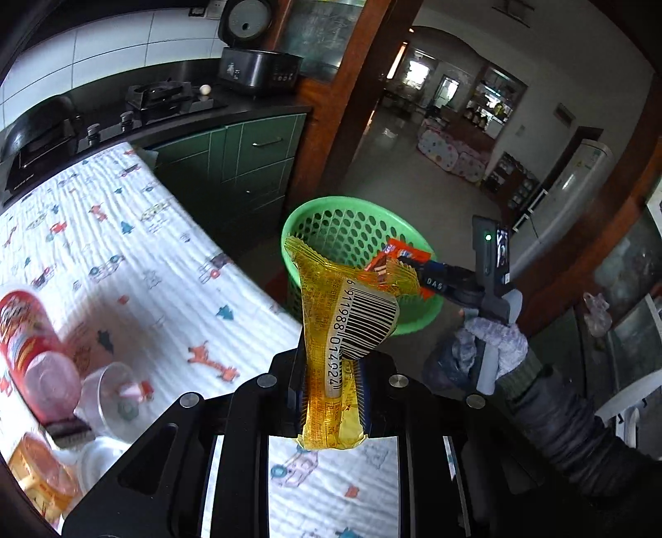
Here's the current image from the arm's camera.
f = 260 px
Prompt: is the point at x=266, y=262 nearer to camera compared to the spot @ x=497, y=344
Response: no

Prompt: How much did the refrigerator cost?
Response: Can't tell from the photo.

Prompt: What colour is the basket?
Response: The basket is green.

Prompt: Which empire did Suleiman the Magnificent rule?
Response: Suleiman the Magnificent ruled the Ottoman Empire.

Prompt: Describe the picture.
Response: A black gripper holds a yellow packet with a barcode above a table with a patterned white cover, while a gloved person holds another gripper with an orange-red packet over a basket in a kitchen.

